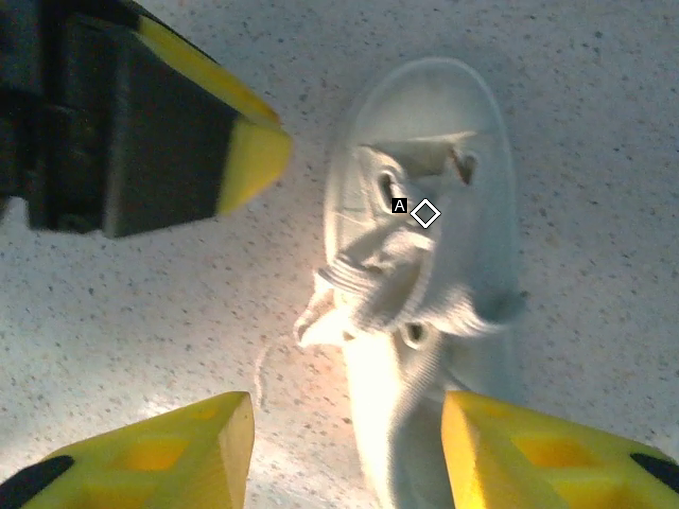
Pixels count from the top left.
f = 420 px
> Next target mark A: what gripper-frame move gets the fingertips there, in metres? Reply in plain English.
I'd say 0.034 meters right, 0.011 meters up and 0.102 meters forward.
